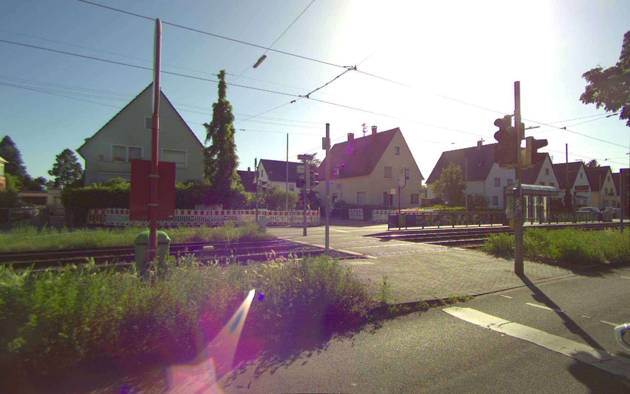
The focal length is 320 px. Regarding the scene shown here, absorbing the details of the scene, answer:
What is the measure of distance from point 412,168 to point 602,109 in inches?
1034

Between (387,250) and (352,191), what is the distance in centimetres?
3194

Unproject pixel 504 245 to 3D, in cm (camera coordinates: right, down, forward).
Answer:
(548, 130, 949)

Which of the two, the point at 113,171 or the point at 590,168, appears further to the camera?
the point at 590,168

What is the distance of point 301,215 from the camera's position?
23.9 m

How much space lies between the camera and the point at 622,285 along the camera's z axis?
236 inches

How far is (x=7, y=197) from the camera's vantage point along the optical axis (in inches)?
796

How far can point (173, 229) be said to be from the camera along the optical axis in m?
11.9

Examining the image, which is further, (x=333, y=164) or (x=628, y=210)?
(x=333, y=164)

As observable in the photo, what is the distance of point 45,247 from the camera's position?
952 centimetres

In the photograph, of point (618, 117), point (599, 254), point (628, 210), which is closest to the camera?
point (599, 254)

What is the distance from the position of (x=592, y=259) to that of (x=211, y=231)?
11649mm

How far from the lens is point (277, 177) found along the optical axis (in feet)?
204

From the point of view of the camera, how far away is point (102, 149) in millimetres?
24990

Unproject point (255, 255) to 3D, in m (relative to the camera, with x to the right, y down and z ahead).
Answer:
(-1.68, 1.48, 8.83)

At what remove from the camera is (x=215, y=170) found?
75.8 ft

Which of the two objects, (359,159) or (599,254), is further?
(359,159)

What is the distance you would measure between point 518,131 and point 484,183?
47.6 meters

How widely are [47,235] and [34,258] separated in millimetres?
3287

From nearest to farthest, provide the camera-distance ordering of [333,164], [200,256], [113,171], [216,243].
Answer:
[200,256]
[216,243]
[113,171]
[333,164]

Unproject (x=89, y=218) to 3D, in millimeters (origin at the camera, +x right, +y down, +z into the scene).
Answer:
(-13834, 1134, 19586)

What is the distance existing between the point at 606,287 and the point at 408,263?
3523 millimetres

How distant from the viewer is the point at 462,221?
72.4 feet
